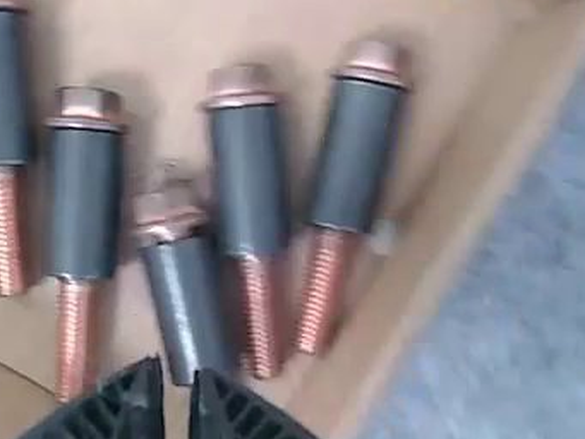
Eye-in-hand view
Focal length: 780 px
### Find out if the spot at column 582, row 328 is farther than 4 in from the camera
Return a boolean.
True

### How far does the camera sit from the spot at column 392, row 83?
Maybe 7.7 in.

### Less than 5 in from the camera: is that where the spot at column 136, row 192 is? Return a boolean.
False

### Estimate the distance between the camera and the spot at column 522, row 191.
About 8.4 in.

